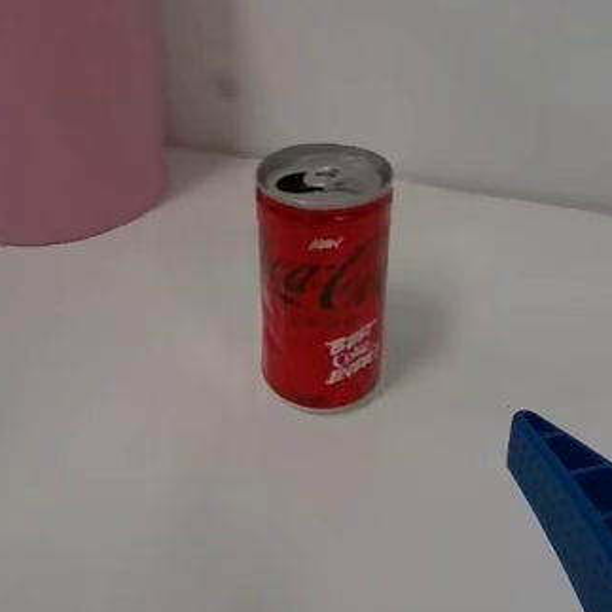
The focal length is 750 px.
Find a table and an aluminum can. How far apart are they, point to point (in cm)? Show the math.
Table: pixel (163, 607), depth ≈ 24.2 cm
Aluminum can: pixel (324, 277), depth ≈ 27.8 cm
Difference across the image ≈ 12.0 cm
Depth difference = 27.8 - 24.2 = 3.6 cm
Straight-line distance = sqrt(difference across the image^2 + depth difference^2) = sqrt(12.0^2 + 3.6^2) = 12.5 cm
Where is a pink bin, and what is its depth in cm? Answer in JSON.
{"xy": [21, 25], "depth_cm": 37.9}
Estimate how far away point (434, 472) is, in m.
0.284
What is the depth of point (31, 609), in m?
0.244
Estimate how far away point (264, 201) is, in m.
0.278
